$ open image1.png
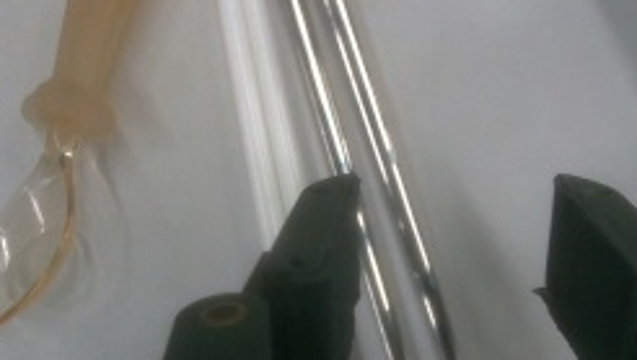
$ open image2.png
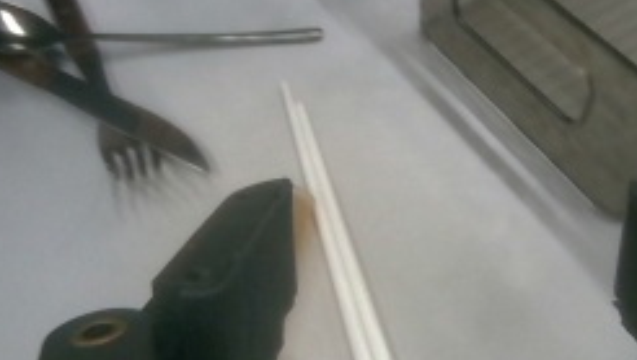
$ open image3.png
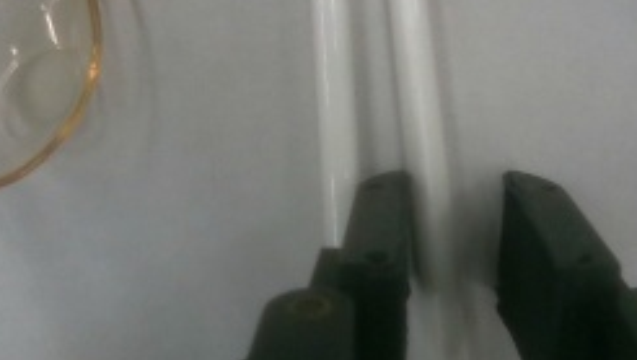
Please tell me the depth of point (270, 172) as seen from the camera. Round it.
approx. 11 cm

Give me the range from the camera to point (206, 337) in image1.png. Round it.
approx. 7 cm

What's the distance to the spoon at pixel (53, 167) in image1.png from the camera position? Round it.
approx. 15 cm

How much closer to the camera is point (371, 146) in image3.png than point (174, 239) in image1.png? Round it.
5 cm

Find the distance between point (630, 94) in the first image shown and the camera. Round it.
approx. 13 cm

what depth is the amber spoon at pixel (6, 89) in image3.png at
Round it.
approx. 12 cm

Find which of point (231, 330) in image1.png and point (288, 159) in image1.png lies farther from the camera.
point (288, 159) in image1.png

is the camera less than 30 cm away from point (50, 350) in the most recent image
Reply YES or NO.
YES

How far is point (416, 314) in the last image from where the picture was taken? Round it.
approx. 9 cm

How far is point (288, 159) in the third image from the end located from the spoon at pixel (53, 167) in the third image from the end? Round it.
approx. 6 cm

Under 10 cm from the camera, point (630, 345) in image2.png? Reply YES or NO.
NO

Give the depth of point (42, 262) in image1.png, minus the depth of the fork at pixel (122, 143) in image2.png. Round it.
-13 cm

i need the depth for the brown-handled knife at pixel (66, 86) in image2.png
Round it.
approx. 30 cm

